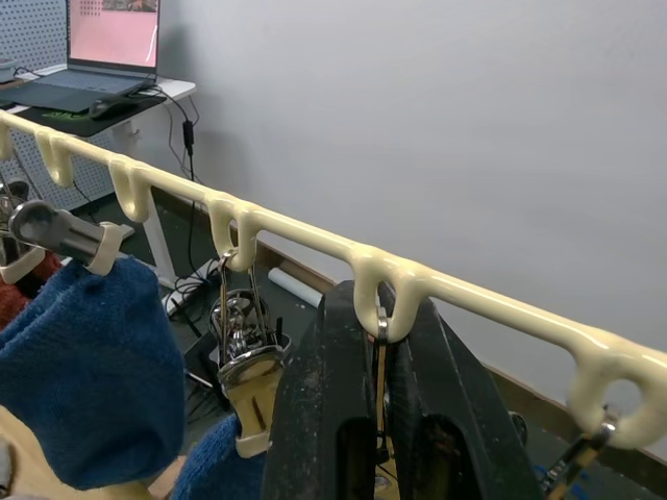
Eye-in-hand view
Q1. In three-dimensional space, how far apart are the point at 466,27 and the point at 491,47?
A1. 55 millimetres

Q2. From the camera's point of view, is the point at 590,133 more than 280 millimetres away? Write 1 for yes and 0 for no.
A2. 1

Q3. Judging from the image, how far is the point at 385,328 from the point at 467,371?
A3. 16 millimetres

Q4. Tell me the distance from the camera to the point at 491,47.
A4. 683 millimetres

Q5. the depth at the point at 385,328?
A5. 75 millimetres

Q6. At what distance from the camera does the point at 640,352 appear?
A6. 69 millimetres

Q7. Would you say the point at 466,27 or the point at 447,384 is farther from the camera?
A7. The point at 466,27

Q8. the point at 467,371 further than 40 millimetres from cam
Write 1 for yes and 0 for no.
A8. 1

